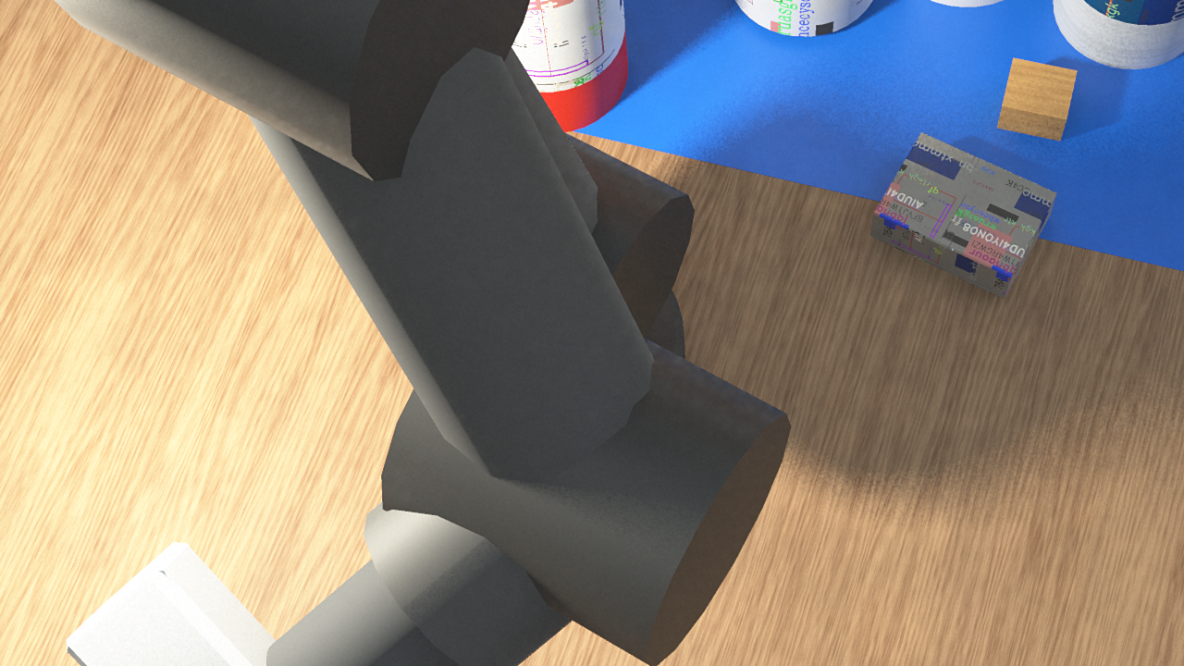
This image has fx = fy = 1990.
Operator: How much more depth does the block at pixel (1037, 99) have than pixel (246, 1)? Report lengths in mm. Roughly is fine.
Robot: 477
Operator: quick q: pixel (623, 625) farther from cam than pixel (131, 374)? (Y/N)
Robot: N.
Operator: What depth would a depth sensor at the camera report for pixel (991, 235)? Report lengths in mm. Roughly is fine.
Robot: 956
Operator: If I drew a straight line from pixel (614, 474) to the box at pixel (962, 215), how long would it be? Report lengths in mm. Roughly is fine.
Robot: 392
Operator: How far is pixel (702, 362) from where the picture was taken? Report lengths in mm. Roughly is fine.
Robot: 964
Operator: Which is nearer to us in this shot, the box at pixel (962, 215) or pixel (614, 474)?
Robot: pixel (614, 474)
